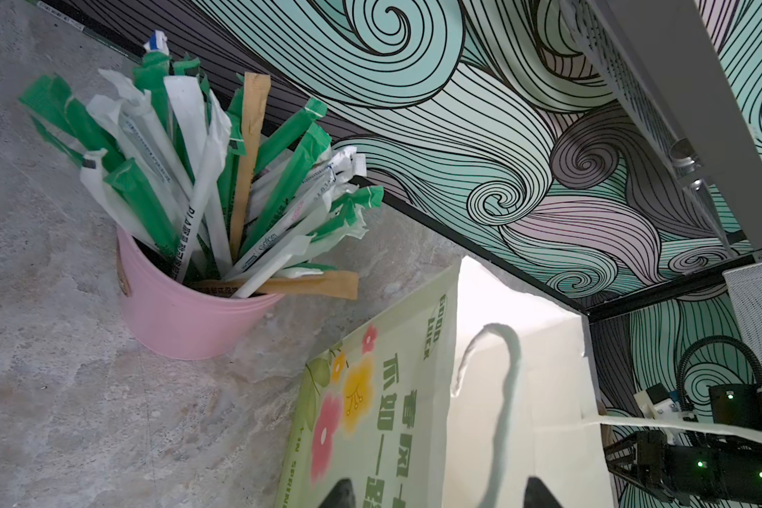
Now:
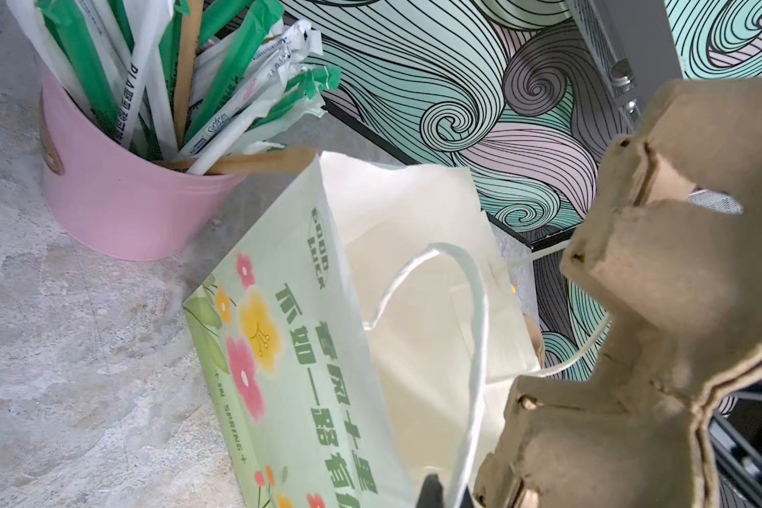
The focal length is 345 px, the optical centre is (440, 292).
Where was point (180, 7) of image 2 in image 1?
[237, 150]
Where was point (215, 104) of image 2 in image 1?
[267, 223]
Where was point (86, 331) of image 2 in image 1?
[139, 435]
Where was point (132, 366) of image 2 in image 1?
[177, 470]
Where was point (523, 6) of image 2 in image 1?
[568, 92]
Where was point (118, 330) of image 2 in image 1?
[168, 432]
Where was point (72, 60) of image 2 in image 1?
[137, 212]
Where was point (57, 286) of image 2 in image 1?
[119, 390]
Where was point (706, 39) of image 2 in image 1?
out of view
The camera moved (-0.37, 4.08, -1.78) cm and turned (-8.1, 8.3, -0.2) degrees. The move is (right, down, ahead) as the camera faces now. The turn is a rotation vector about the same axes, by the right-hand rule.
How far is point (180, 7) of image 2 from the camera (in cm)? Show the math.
Same point in image 1: (237, 150)
Lens distortion: small, but non-square pixels can throw off triangulation
Depth ≈ 18.6 cm
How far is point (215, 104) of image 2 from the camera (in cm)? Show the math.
Same point in image 1: (267, 223)
Lens distortion: small, but non-square pixels can throw off triangulation
Depth ≈ 23.5 cm
